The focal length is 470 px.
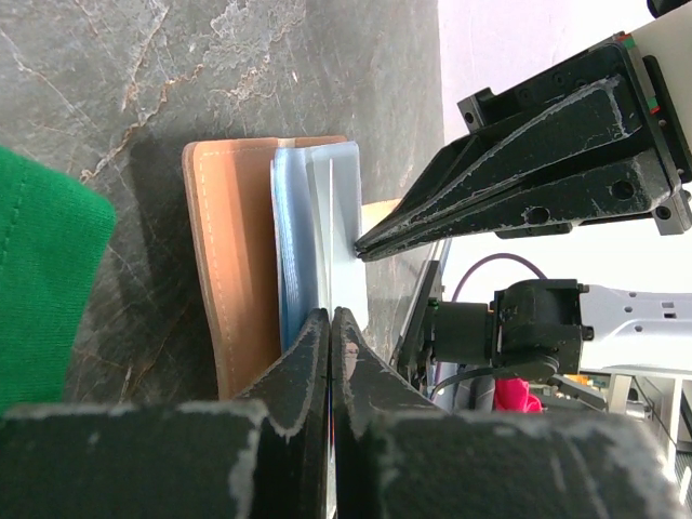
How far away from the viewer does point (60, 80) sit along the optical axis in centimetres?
9.7

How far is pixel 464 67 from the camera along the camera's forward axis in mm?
640

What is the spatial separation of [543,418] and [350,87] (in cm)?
26.6

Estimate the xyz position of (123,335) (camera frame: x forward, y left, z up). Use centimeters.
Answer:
(11.4, 5.5, -1.9)

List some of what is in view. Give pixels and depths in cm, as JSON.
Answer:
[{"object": "VIP pocket", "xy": [342, 233], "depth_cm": 21.6}]

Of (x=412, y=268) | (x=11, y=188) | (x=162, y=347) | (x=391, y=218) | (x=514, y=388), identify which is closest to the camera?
(x=11, y=188)

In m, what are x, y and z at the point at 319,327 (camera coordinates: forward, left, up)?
(0.123, 0.007, -0.018)

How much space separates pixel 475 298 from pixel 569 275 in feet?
0.500

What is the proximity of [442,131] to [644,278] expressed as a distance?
386mm

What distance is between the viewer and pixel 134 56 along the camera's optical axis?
0.381 feet

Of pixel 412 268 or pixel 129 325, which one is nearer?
pixel 129 325

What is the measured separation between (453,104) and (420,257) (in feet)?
0.935

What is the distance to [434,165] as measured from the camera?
0.794 feet

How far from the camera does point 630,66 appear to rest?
0.537 ft

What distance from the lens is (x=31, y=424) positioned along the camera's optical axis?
0.107 ft

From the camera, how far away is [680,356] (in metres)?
0.385

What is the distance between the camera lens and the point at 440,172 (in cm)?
23.6

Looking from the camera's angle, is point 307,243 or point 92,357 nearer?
point 92,357
